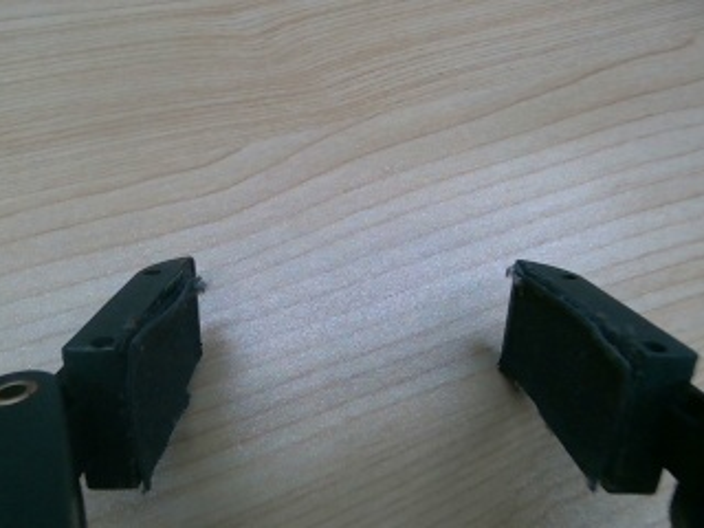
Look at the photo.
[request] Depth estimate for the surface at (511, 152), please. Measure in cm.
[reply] about 14.8 centimeters
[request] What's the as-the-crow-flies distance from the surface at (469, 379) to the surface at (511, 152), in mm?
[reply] about 71 millimeters
